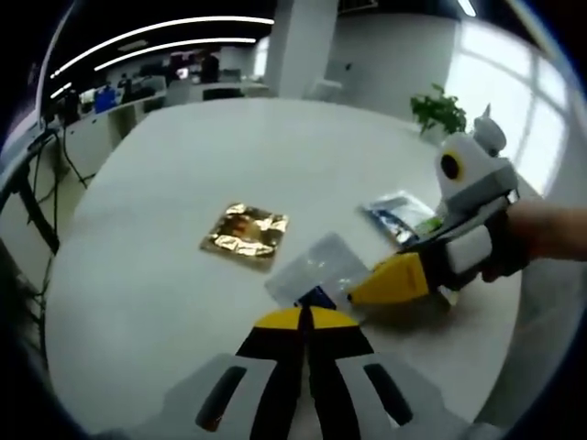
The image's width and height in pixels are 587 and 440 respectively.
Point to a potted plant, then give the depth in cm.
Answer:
[439,112], 67.2 cm

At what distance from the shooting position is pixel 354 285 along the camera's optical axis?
137mm

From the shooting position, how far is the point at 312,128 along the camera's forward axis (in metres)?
0.468

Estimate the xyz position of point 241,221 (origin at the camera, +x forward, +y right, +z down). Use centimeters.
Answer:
(17.9, -5.3, 0.2)

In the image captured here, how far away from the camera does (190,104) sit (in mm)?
684

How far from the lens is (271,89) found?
95.06 inches

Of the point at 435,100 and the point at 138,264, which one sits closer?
the point at 138,264

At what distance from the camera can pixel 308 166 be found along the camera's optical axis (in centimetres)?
28.8

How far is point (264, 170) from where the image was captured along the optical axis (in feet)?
0.858

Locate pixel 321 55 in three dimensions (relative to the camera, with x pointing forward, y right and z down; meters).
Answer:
(2.126, 0.352, -2.442)

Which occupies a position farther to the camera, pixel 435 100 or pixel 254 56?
pixel 254 56

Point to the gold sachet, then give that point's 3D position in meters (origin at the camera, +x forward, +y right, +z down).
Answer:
(245,234), at (0.168, -0.046, 0.013)

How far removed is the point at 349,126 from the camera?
57.1cm

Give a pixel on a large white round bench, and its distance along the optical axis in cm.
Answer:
(166,275), 12.3 cm

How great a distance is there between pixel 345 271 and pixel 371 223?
0.085m

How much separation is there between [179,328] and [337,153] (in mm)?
357

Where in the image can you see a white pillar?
[298, 45]

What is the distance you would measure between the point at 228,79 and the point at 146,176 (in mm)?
3583

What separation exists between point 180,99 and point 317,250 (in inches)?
78.21

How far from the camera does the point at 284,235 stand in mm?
176

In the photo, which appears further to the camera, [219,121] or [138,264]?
[219,121]
